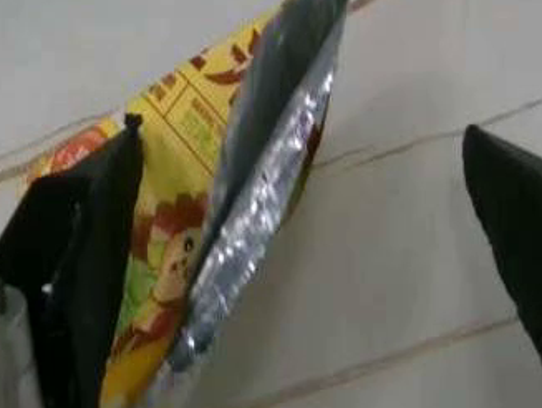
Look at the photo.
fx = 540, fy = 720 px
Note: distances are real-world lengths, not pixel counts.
d(point (x=128, y=12), point (x=22, y=304)): 17cm
sensor-to-point (x=203, y=125) distance: 14cm
real distance point (x=77, y=236) to point (x=476, y=228): 9cm
closest between point (x=350, y=106) and point (x=271, y=93): point (x=271, y=93)
viewer distance to point (x=476, y=228): 13cm
distance camera to point (x=77, y=236): 10cm
